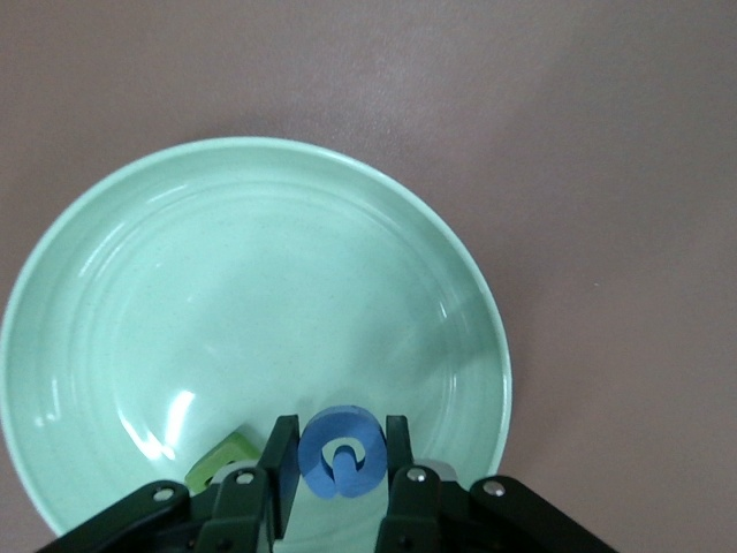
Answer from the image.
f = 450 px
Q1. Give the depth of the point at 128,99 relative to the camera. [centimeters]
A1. 18.1

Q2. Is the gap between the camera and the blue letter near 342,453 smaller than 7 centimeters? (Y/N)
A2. N

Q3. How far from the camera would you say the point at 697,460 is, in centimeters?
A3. 20.2

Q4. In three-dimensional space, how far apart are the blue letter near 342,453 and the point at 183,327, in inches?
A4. 3.6

